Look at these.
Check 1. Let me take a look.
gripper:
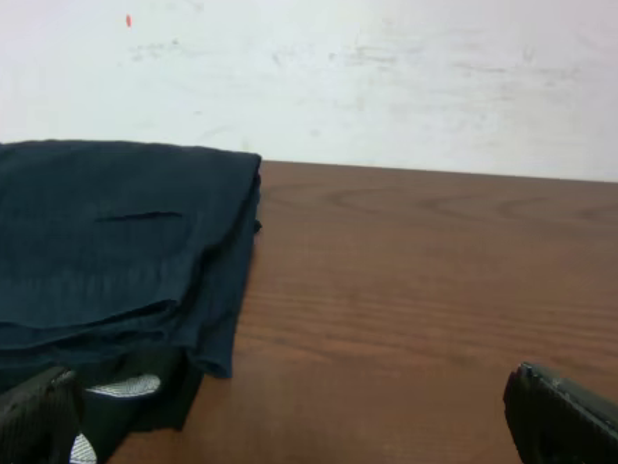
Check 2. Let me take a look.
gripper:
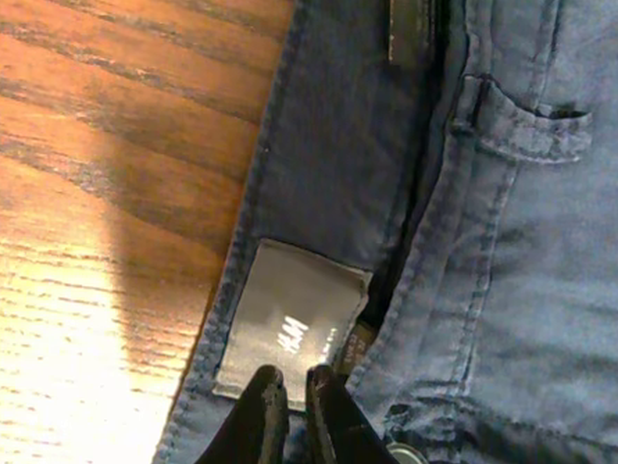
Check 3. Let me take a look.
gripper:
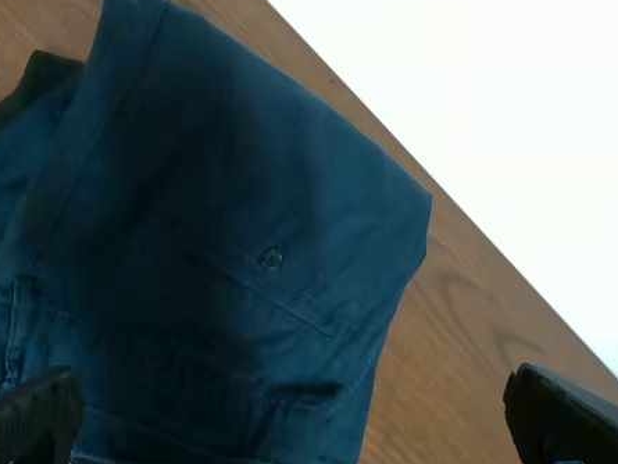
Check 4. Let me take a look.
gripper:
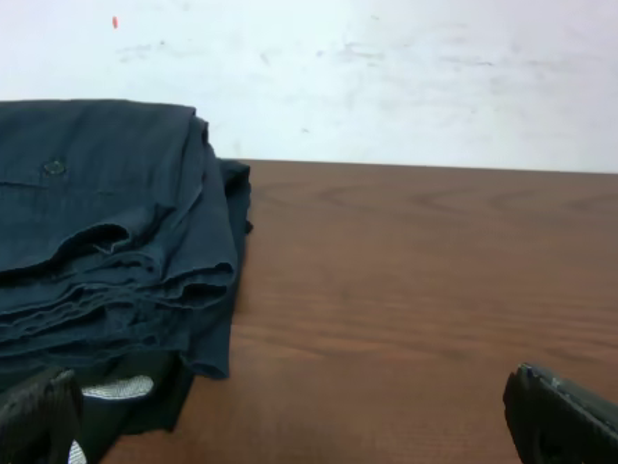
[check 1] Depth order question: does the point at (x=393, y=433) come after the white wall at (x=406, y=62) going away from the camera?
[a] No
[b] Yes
a
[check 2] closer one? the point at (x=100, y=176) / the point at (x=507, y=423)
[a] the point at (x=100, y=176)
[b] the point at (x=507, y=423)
a
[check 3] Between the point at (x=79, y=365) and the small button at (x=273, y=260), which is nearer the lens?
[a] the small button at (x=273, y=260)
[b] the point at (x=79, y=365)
b
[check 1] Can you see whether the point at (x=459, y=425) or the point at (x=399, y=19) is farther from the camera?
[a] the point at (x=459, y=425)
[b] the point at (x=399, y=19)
b
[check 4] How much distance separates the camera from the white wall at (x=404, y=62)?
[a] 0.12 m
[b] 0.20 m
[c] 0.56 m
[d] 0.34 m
c
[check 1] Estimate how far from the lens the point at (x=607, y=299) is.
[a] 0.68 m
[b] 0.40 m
b
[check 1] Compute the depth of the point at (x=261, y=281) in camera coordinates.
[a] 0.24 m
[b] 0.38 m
b
